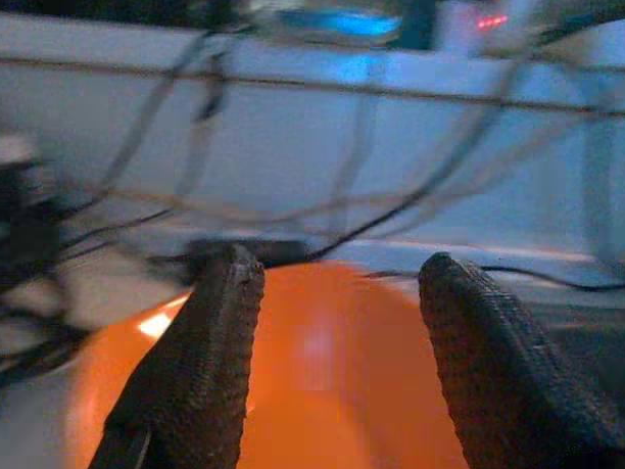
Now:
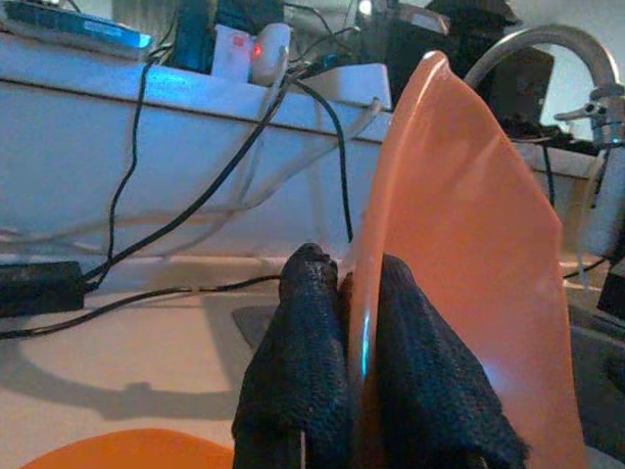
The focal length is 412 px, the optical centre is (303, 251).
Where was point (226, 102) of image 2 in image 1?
[455, 81]
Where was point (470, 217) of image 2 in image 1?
out of view
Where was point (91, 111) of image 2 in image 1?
[325, 101]
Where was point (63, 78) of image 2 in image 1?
[305, 72]
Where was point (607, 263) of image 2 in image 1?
out of view
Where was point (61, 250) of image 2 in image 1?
[292, 230]
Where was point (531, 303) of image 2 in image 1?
out of view
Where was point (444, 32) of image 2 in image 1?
out of view
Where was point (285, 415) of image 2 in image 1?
on the gripper
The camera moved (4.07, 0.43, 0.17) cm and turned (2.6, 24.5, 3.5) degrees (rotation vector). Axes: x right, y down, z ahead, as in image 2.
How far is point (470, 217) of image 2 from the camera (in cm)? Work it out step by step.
Same point in image 1: out of view, so can't triangulate
Depth by eye ≈ 16.3 cm
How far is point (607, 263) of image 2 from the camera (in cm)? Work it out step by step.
Same point in image 1: out of view, so can't triangulate
Depth by eye ≈ 64.6 cm
